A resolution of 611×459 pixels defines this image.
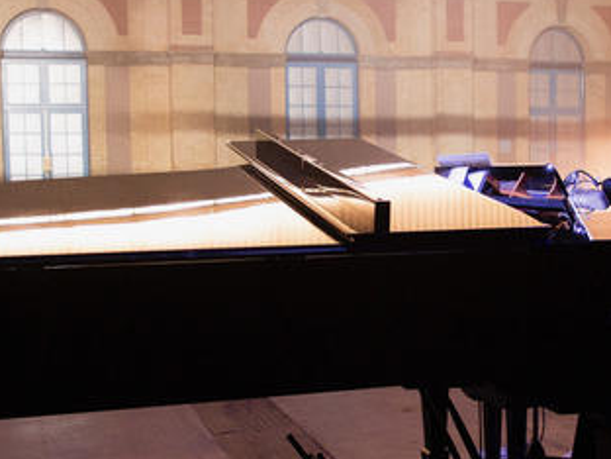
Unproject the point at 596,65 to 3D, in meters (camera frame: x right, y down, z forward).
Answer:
(5.64, -3.17, 20.20)

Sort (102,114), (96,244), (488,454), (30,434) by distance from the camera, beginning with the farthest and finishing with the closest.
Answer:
(102,114) → (30,434) → (488,454) → (96,244)

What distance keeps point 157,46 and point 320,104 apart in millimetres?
2946

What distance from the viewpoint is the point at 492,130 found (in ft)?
63.9

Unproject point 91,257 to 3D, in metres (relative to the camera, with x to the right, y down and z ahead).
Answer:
(-0.42, 0.06, 2.15)

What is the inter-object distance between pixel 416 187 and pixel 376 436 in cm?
157

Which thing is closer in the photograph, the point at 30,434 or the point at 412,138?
the point at 30,434

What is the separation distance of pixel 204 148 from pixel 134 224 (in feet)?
50.9

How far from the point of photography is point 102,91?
58.4 feet

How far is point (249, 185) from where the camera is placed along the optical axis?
3240 mm

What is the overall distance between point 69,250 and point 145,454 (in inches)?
80.6

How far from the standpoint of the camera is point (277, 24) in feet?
60.1

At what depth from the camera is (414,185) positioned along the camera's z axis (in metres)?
2.95

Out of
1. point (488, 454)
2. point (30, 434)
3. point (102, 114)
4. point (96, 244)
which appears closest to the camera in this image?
point (96, 244)

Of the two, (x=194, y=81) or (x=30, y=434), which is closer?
(x=30, y=434)

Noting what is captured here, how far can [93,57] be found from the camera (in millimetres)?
17741

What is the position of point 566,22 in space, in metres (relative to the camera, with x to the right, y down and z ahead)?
(4.99, -3.94, 19.93)

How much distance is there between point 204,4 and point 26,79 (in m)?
3.12

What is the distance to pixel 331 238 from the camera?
2308mm

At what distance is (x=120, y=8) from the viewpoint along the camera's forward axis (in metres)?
17.8

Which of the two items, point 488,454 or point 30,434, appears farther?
point 30,434

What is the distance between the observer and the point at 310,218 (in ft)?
8.40

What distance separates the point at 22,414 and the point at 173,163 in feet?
51.6
